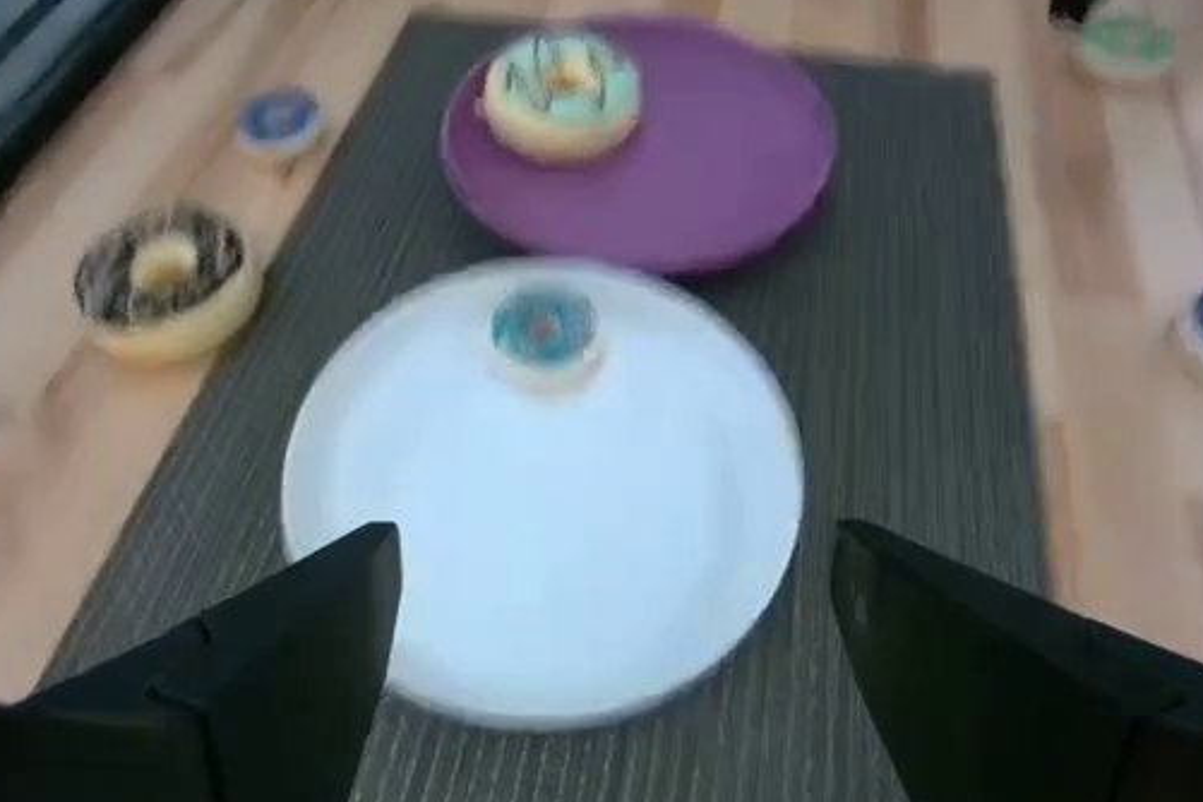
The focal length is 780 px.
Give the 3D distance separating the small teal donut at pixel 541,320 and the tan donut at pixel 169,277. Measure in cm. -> About 16.8 centimetres
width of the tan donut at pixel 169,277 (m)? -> About 0.074 metres
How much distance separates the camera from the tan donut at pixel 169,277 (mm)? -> About 346 millimetres
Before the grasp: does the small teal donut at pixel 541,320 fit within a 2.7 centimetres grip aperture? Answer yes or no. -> No
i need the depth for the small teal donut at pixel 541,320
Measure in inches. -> About 13.2 inches
